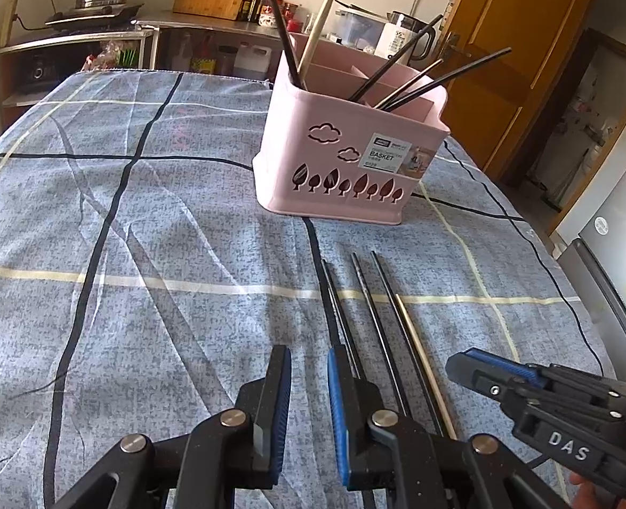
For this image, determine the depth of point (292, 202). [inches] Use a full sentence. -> The camera is separated from point (292, 202) by 11.1 in.
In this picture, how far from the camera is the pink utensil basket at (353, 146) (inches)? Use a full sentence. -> The z-distance from the camera to the pink utensil basket at (353, 146) is 10.0 in.
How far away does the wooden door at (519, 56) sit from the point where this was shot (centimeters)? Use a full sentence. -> The depth of the wooden door at (519, 56) is 118.9 cm.
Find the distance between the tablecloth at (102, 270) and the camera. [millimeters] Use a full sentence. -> The tablecloth at (102, 270) is at a depth of 184 mm.
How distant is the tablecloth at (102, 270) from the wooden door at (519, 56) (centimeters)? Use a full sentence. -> The direct distance between the wooden door at (519, 56) and the tablecloth at (102, 270) works out to 186.1 cm.
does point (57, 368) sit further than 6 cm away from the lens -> Yes.
